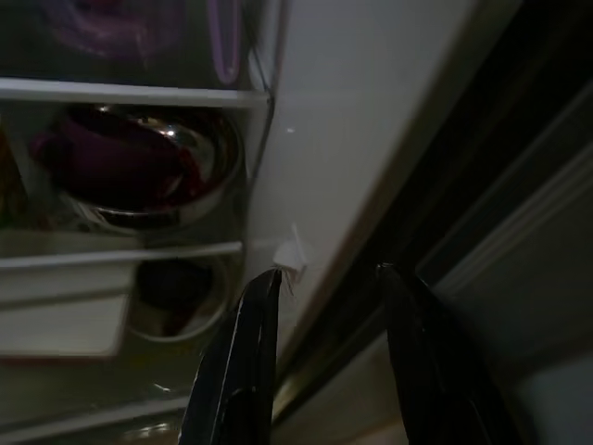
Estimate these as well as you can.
[request] distance from camera to point (525, 382)? Roughly is fine.
[reply] 8 cm
[request] checking depth order, point (545, 400) or point (349, 226) nearer the camera?
[reply] point (545, 400)
[request] Of point (214, 387) and point (262, 296), is the latter farther from the camera?
[reply] yes
[request] In three-dimensional space, how far apart are point (214, 387) and point (513, 289)? Roughly is fine.
[reply] 6 cm
[request] What's the depth to point (513, 289)? Roughly is fine.
[reply] 8 cm
